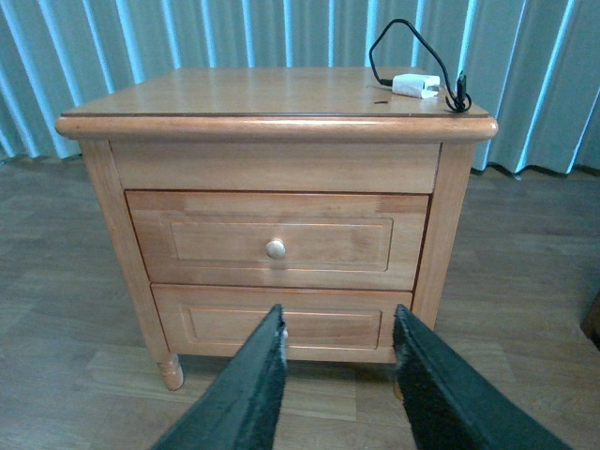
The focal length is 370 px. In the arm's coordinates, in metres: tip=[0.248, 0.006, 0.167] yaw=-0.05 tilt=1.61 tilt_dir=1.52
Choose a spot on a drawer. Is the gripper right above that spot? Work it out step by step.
Drawer: pixel (199, 238)
Spot straight below the gripper: below the image
Offset right in the image ~ -0.146 m
Offset up in the image ~ 0.346 m
Image right, in the arm's axes = (cos(yaw), sin(yaw)) = (cos(-0.05), sin(-0.05)) = (0.999, -0.050)
Image up, in the arm's axes = (-sin(yaw), cos(yaw)) = (0.050, 0.999)
Move = offset right * image right + offset up * image up = -0.146 * (0.999, -0.050) + 0.346 * (0.050, 0.999) = (-0.129, 0.353) m
New position = tip + move = (0.248, 0.006) + (-0.129, 0.353) = (0.119, 0.359) m
Distance to move = sqrt((-0.129)**2 + 0.353**2) = 0.376 m
Lined up (within 0.02 m)? 0.376 >= 0.02, so no
